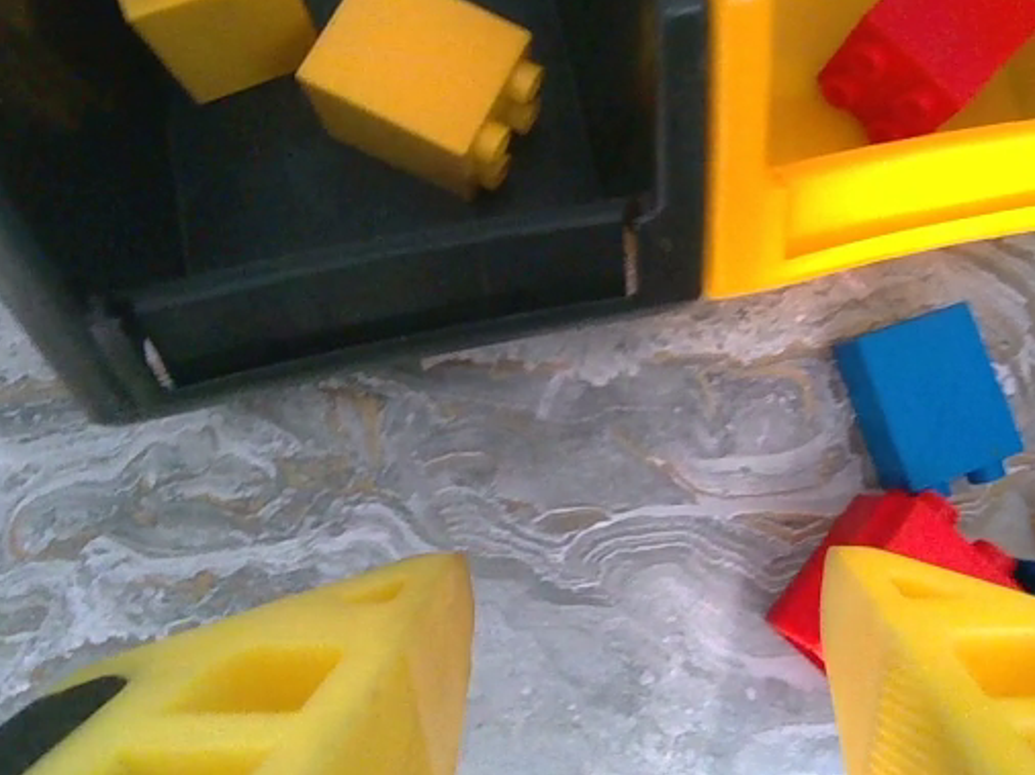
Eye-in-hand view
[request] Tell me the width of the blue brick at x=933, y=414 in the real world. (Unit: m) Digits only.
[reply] 0.034
